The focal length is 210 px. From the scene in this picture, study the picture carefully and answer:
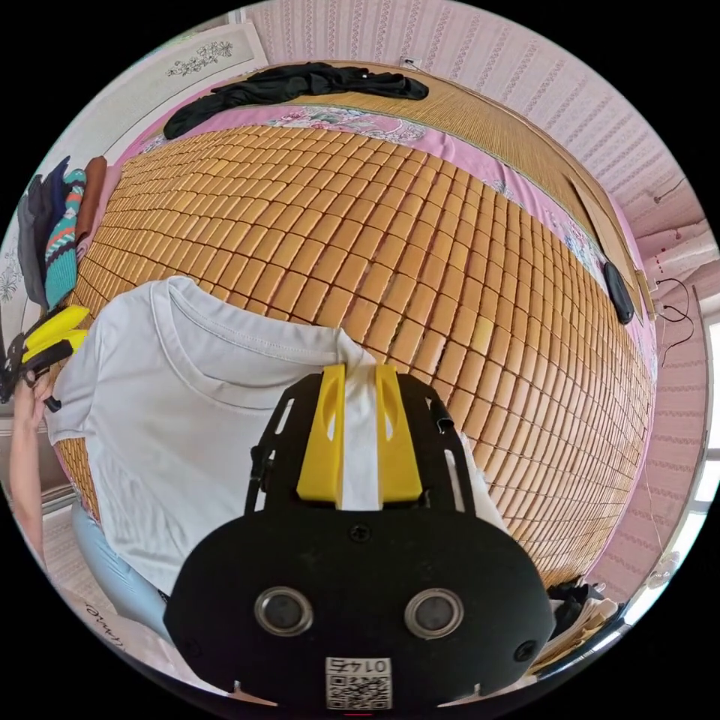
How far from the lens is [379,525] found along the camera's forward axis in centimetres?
4.5

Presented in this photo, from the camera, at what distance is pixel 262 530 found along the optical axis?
42 mm

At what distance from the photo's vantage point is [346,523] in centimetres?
4.5

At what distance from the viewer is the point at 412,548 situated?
0.130 feet

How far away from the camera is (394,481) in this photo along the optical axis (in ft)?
0.203

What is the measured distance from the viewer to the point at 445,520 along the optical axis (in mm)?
45

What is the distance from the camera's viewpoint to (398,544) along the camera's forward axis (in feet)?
0.134

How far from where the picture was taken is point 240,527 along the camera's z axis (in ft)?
0.136
